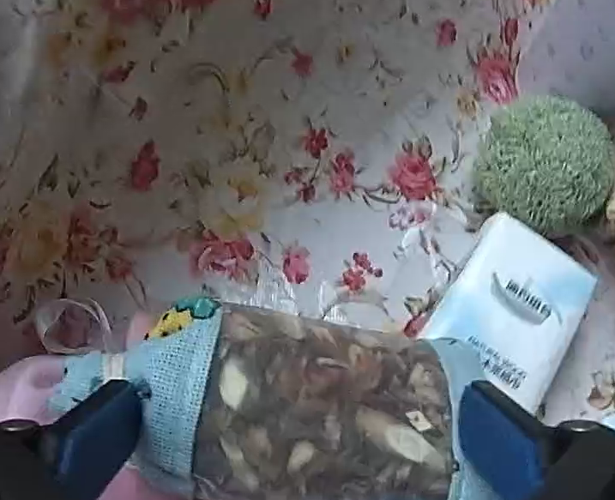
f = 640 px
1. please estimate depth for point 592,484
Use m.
Looks like 0.077 m.
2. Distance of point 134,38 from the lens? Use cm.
Roughly 17.0 cm from the viewpoint.
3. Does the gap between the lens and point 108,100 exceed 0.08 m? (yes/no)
Yes.
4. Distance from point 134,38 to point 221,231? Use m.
The distance is about 0.083 m.
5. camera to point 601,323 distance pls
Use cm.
Around 25.1 cm.
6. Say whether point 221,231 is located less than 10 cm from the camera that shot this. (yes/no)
No.
